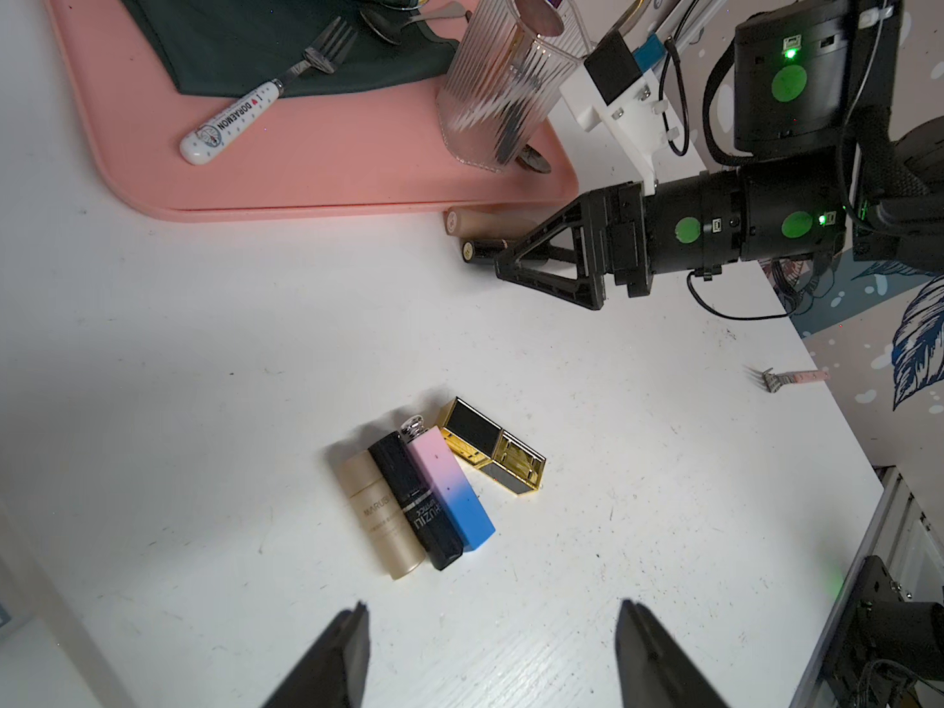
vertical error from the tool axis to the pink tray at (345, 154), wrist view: up by 3.2 inches
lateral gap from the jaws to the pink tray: left by 4.3 inches
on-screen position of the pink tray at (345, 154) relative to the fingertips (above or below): above
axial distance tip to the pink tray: 11.4 inches
